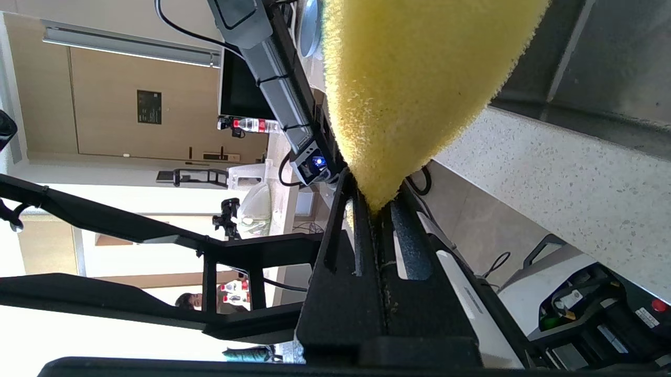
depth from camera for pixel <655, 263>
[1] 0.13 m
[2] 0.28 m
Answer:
2
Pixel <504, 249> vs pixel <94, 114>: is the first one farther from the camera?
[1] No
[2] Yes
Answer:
1
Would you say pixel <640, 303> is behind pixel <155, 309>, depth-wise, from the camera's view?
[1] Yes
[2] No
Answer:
1
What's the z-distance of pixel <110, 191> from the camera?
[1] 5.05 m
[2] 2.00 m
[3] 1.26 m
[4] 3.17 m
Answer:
4
